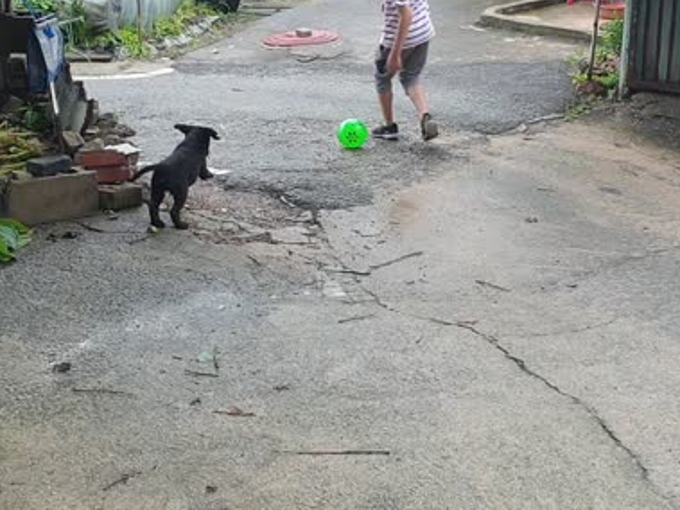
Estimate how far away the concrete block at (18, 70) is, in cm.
786.7
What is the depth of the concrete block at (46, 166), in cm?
639.8
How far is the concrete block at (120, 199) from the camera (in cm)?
668.0
